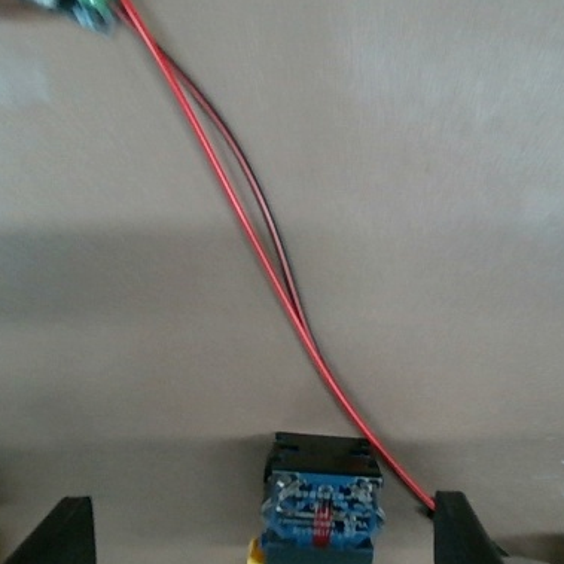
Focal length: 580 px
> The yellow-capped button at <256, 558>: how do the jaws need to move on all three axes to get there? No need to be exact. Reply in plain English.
I can touch the yellow-capped button at <256, 558> with my fingertips by moving 5 mm left, 24 mm down and 14 mm forward.
